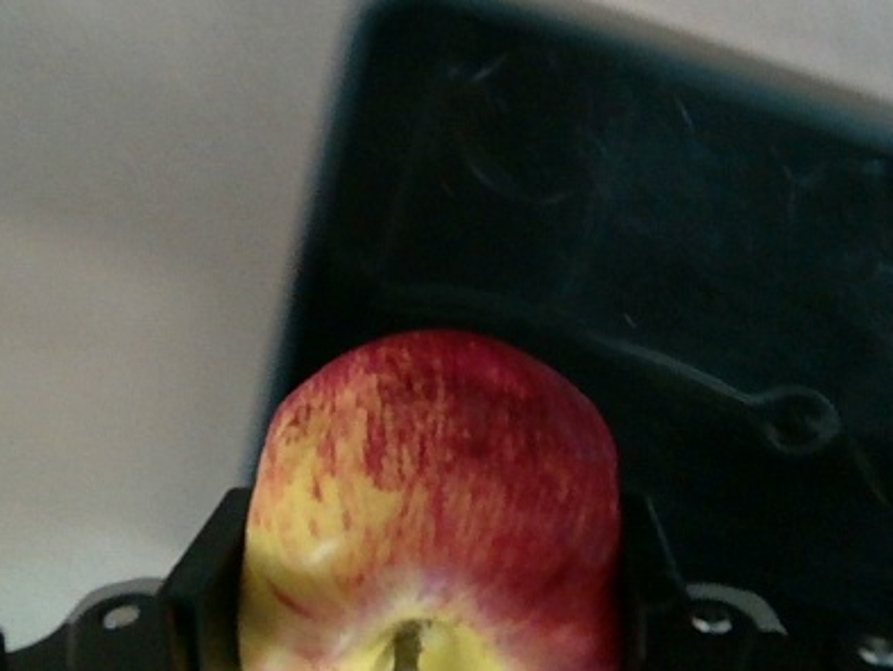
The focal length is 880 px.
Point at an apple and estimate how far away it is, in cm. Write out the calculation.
Position in the image: (434, 547)
Edge pixels: (245, 547), (619, 547)
Size in the image = 619 - 245 = 374 px
Real size ~ 5.8 cm
Distance from the camera = focal length * real size / size in the image = 880 * 5.8 / 374 = 13.6 cm
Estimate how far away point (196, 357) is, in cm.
31.6
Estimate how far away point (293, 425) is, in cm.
14.4
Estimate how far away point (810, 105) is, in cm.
26.0
